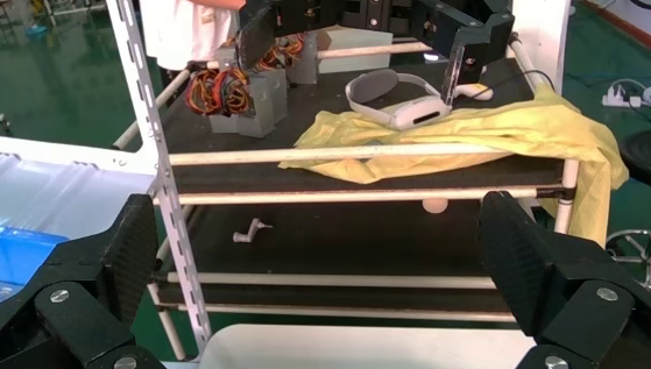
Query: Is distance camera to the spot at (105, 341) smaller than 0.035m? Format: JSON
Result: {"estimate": false}
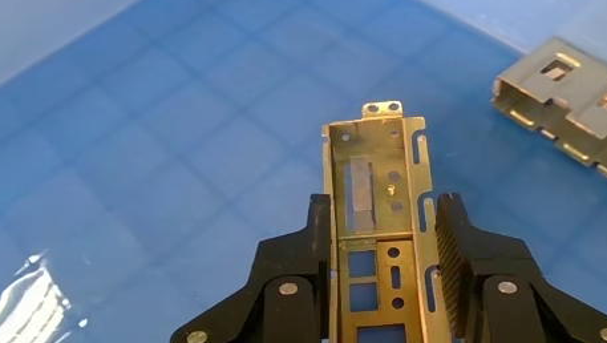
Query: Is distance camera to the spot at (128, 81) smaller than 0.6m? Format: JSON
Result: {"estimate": true}
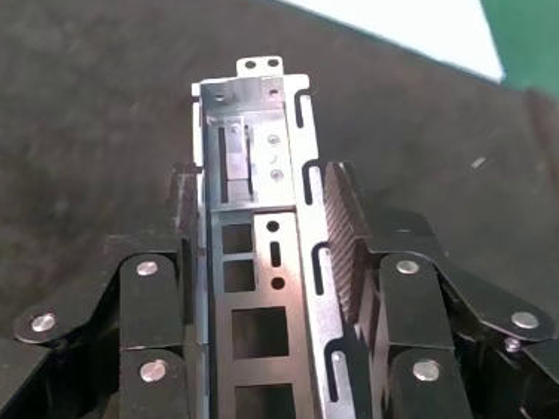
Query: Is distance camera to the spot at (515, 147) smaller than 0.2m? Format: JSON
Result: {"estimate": false}
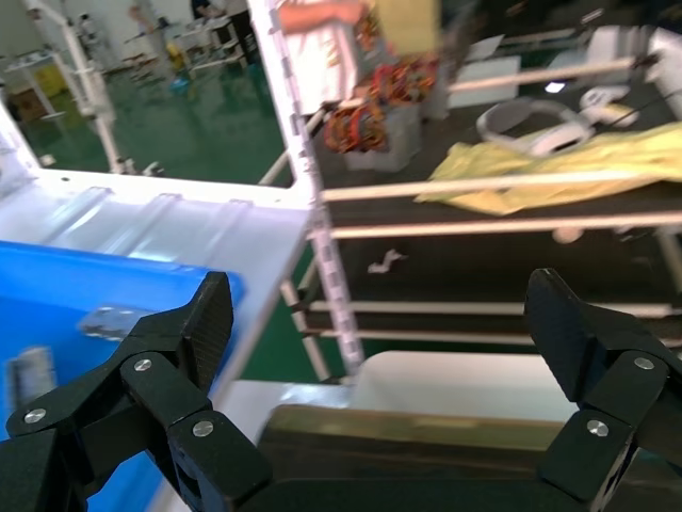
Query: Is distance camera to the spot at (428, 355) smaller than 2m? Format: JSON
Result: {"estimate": true}
